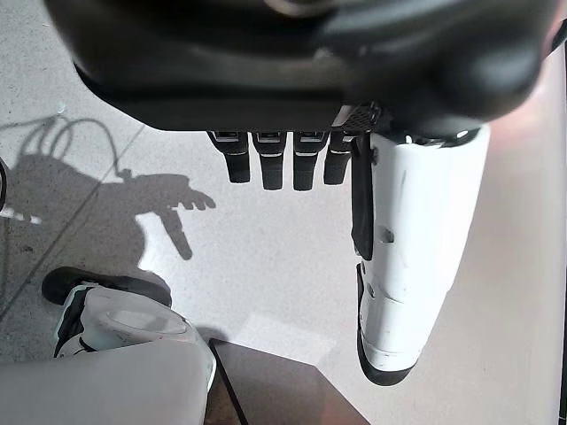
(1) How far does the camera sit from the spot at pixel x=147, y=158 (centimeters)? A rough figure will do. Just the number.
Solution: 55
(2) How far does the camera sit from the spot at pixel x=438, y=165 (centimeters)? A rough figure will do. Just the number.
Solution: 7
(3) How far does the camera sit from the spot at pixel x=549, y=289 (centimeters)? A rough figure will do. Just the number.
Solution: 142
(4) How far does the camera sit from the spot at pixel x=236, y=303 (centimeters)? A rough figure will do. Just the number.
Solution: 62
